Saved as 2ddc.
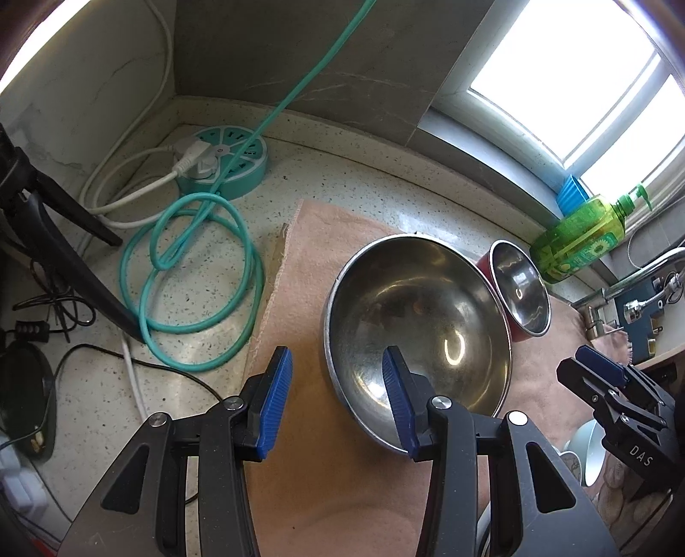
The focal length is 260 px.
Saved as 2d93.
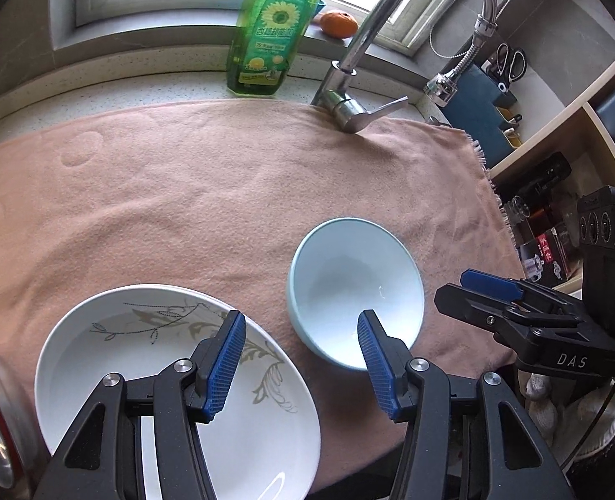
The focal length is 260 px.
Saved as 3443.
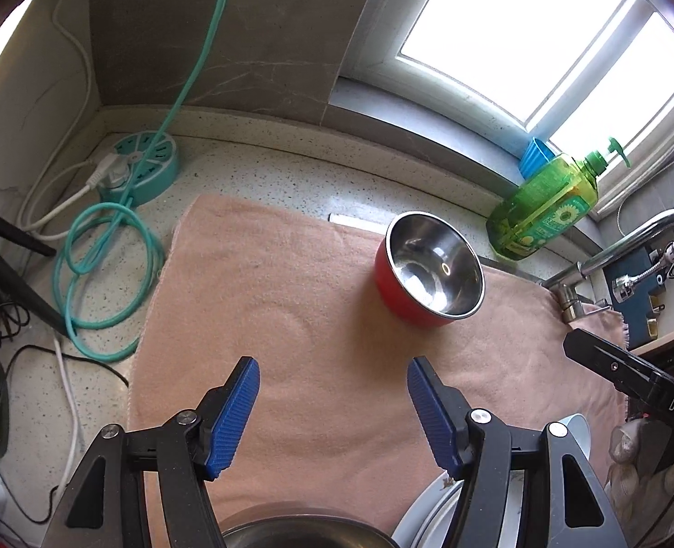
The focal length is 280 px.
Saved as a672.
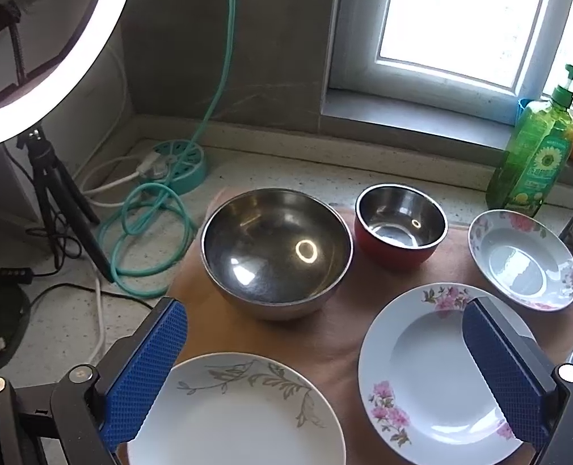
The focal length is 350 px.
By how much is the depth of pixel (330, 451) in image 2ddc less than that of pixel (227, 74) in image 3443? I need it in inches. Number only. 3.9
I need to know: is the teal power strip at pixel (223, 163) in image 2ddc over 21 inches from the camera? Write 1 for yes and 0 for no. 0
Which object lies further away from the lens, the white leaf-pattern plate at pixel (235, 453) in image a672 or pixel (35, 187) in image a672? pixel (35, 187) in image a672
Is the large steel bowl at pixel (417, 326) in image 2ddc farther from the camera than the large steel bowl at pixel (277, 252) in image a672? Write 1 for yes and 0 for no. 0
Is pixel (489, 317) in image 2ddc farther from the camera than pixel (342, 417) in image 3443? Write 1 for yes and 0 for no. 0
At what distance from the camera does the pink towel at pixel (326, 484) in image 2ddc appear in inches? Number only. 5.9
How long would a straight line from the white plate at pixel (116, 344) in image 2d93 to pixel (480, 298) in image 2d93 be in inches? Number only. 8.4
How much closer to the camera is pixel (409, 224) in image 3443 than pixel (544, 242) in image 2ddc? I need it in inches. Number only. 4.2
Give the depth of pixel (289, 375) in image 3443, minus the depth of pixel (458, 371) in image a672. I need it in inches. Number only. -3.5
